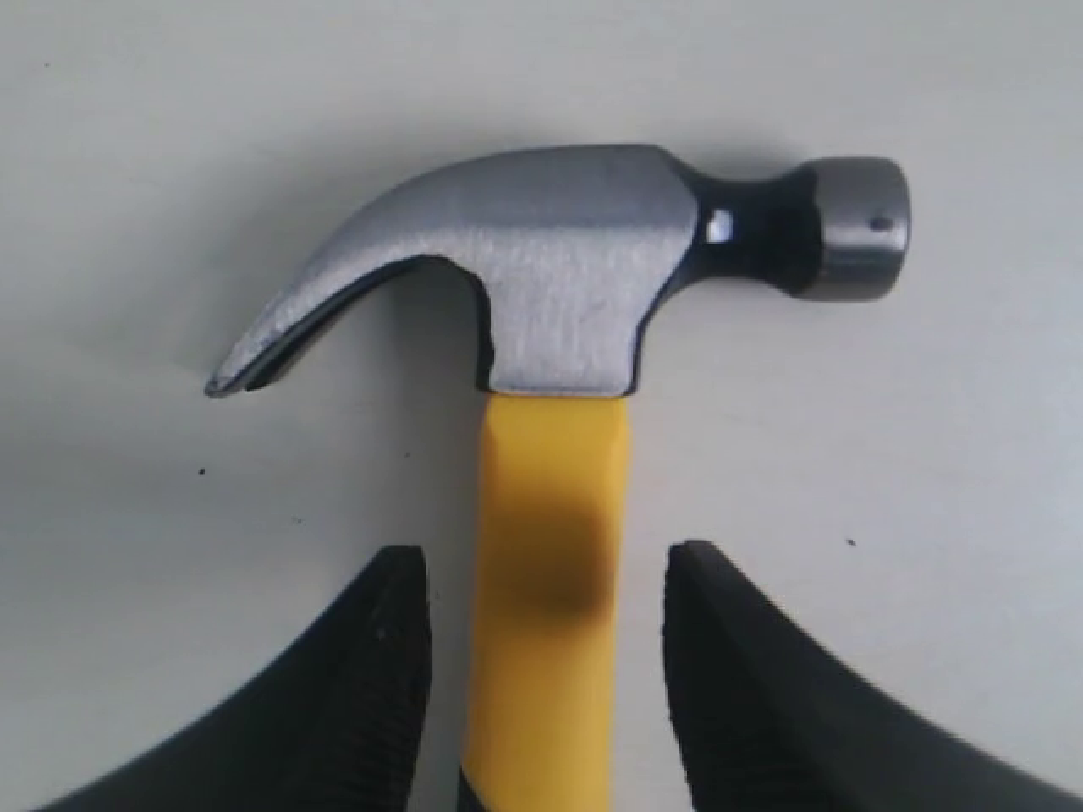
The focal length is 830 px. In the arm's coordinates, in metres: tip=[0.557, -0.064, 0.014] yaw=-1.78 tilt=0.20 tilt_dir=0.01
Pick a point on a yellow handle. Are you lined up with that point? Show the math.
Yellow handle: pixel (550, 576)
Where the gripper would land: (550, 592)
Error right in the image: about 0.001 m
Error up in the image: about 0.002 m
Image right, in the arm's axes = (cos(yaw), sin(yaw)) = (cos(-1.78), sin(-1.78)) = (-0.208, -0.978)
Image up, in the arm's axes = (-sin(yaw), cos(yaw)) = (0.978, -0.208)
Move = error right * image right + error up * image up = 0.001 * (-0.208, -0.978) + 0.002 * (0.978, -0.208) = (0.002, -0.001) m
Target = tip + move = (0.557, -0.064) + (0.002, -0.001) = (0.559, -0.065) m
Length of the move = sqrt(0.002^2 + (-0.001)^2) = 0.002 m
Lined up (within 0.02 m)? 0.002 < 0.02, so yes
